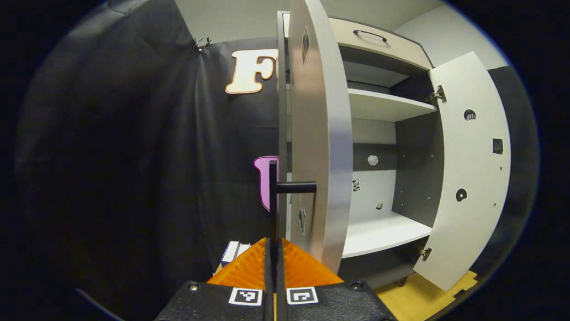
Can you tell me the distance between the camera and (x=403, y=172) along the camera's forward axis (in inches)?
24.58

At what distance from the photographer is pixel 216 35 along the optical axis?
0.783m

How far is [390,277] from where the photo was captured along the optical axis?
1.436 feet

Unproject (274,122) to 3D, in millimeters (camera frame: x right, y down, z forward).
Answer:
(-48, -197, 790)

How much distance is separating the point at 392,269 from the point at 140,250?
35.84 inches

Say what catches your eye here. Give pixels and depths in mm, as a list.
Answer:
- shoe cabinet (378, 104): 454 mm

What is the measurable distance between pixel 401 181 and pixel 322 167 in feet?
2.343

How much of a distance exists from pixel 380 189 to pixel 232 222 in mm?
715

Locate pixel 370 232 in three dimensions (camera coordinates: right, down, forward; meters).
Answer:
(0.289, 0.268, 0.497)

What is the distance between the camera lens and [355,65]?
49.3cm

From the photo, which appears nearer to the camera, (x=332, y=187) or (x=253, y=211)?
(x=332, y=187)

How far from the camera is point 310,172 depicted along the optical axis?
14.8cm

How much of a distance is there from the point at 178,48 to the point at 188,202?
2.564 feet

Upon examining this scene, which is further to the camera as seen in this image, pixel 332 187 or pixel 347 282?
pixel 332 187

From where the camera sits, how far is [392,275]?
44.0 cm

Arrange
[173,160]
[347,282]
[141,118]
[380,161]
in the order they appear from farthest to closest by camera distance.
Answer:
[380,161]
[173,160]
[141,118]
[347,282]

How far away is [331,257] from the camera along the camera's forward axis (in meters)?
0.100

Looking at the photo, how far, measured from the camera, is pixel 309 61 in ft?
0.435
